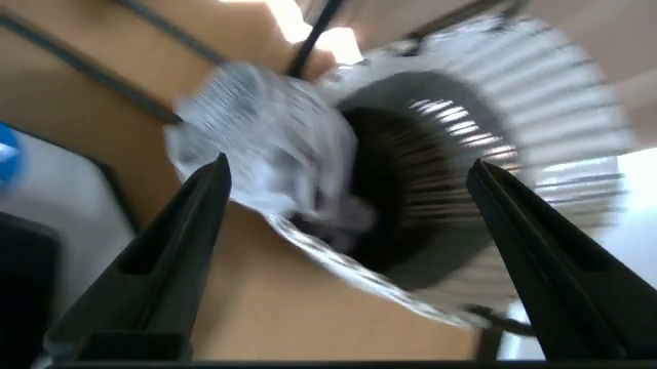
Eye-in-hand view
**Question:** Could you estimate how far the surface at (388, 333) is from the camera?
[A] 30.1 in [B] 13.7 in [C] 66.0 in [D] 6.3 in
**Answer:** [A]

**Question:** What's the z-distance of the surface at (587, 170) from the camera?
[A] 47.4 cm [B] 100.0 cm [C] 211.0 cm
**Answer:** [A]

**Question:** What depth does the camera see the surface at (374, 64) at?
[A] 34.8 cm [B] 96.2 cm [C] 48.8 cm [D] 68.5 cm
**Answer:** [A]

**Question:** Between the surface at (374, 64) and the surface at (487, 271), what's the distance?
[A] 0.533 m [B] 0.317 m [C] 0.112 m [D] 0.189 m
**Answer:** [B]

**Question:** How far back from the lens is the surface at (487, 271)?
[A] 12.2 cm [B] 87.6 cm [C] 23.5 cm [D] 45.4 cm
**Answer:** [D]

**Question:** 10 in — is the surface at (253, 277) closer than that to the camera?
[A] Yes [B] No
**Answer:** [B]

